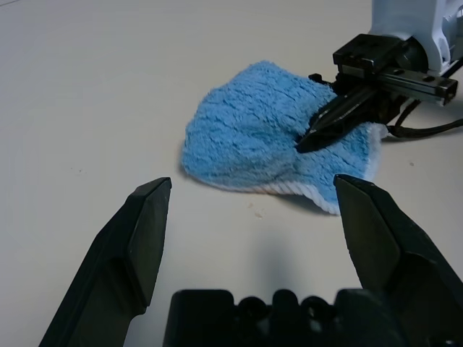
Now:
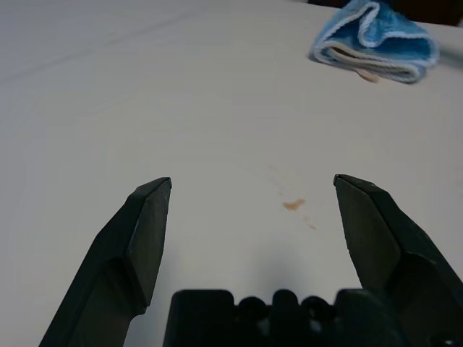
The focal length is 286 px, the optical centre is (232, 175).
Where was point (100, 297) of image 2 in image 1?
on the gripper
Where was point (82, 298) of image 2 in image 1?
on the gripper
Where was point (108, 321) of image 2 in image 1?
on the gripper
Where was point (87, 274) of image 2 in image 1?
on the gripper
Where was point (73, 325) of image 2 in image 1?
on the gripper
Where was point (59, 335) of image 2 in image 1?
on the gripper
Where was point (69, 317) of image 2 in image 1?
on the gripper
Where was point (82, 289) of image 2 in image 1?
on the gripper
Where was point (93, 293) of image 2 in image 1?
on the gripper
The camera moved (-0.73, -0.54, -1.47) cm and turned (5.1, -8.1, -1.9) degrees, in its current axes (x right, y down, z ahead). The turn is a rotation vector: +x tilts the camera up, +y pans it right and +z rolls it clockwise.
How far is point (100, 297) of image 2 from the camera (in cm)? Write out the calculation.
Same point in image 1: it moves with the camera, so can't triangulate
Depth ~ 7.2 cm
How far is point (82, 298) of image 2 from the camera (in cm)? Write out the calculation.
Same point in image 1: it moves with the camera, so can't triangulate
Depth ~ 6.6 cm
